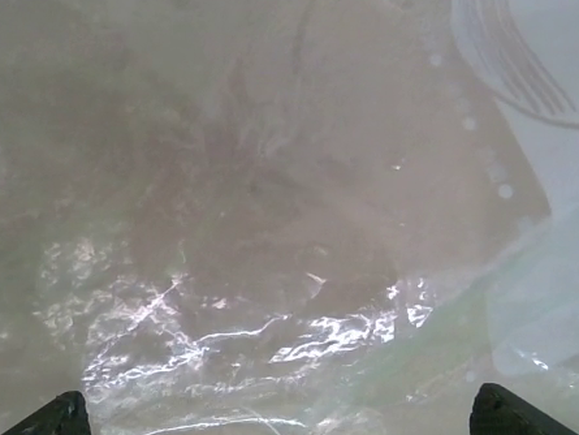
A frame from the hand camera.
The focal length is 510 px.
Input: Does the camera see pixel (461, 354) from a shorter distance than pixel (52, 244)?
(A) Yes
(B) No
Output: (B) No
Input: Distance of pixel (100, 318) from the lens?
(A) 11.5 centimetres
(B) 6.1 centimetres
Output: (A) 11.5 centimetres
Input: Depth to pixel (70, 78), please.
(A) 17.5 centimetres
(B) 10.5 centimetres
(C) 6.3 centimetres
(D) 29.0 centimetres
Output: (B) 10.5 centimetres
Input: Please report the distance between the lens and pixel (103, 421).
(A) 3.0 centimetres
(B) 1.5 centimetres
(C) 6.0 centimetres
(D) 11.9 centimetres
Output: (D) 11.9 centimetres
